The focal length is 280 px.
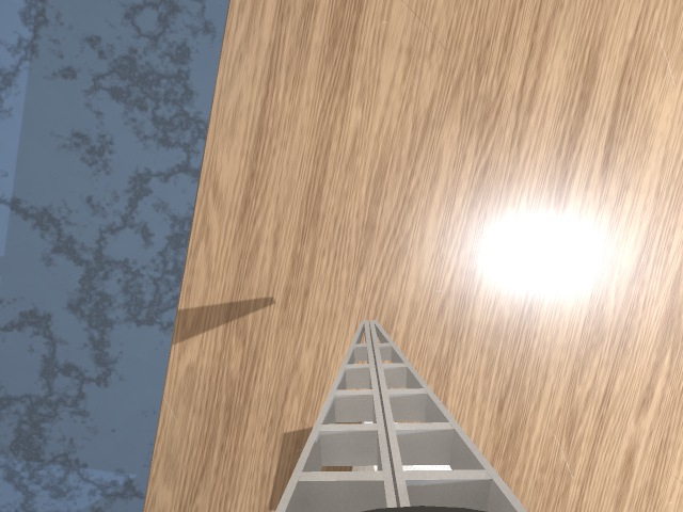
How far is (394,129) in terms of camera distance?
0.207 meters

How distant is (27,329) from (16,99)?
0.655 meters

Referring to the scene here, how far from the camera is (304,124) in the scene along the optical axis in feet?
0.665

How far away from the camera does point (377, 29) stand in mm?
201

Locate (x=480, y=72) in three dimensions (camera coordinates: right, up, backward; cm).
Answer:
(10.2, 13.5, -20.8)

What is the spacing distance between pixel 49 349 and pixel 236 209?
3.510 ft

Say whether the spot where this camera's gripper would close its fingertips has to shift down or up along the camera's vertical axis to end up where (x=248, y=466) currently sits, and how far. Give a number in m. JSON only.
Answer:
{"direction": "down", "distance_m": 0.125}

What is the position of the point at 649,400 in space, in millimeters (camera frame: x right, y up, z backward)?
(256, -120, -236)

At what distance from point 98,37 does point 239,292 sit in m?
1.059

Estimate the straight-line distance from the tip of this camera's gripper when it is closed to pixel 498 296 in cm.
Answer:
12.6

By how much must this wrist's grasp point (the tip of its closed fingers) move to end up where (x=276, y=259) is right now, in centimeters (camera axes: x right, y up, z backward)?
(-6.2, 3.4, -5.3)

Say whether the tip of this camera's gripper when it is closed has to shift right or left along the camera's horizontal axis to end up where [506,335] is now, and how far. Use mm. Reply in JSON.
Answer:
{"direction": "right", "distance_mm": 115}

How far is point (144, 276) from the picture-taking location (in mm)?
851

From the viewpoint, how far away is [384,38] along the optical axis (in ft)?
0.663

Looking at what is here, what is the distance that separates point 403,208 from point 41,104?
1137 mm

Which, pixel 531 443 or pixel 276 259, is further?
pixel 531 443

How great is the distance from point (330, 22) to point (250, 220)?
149mm

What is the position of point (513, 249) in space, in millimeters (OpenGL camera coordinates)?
(133, 5, -220)

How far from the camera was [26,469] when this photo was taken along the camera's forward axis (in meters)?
0.869

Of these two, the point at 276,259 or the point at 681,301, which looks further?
the point at 681,301

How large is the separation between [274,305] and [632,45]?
33.2 centimetres

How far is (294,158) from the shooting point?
204 millimetres

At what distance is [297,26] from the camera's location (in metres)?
0.198

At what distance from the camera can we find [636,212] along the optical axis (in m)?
0.224
